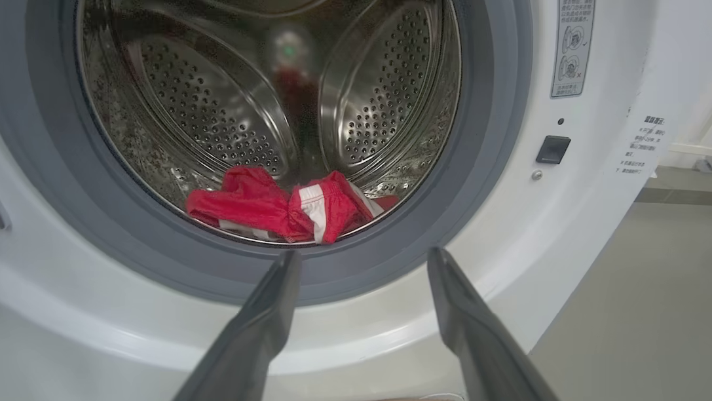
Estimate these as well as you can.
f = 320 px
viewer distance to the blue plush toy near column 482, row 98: not in the image
